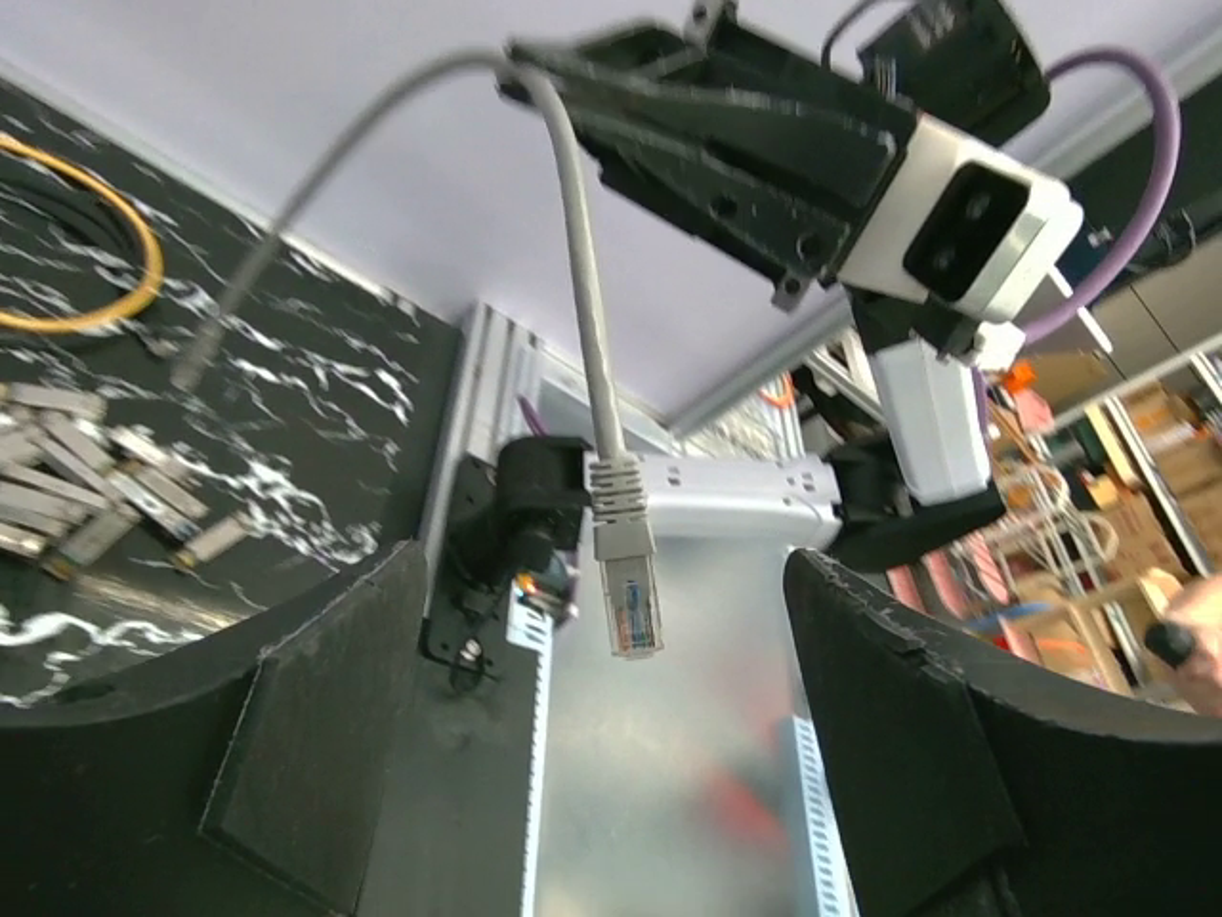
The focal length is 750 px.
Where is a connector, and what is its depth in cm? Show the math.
Pixel: (621, 602)
Edges: (600, 563), (653, 553)
Size in pixels = √((653 − 600)² + (563 − 553)²) = 54 px
Actual size ≈ 1.2 cm
Distance from the camera = focal length × actual size ÷ size in pixels = 750 × 1.2 ÷ 54 = 16.7 cm
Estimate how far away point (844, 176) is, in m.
0.248
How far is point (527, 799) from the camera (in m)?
0.560
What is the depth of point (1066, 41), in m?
0.625
